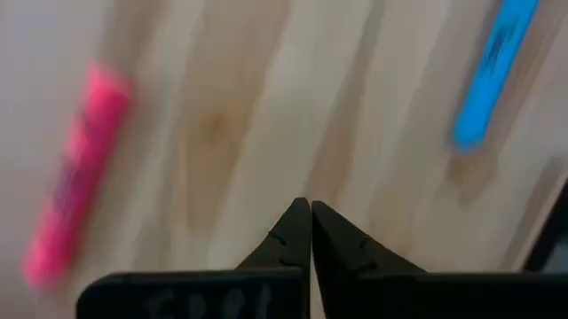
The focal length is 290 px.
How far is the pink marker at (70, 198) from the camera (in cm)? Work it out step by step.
Real size ≈ 12.7 cm
Edge pixels: (41, 287), (113, 74)
Size in the image = √((113 − 41)² + (287 − 74)²) = 225 px
Distance = focal length × real size / size in the image = 290 × 12.7 / 225 = 16.4 cm
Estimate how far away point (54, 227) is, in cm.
15.3
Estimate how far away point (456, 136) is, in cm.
17.8
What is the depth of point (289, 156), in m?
0.176
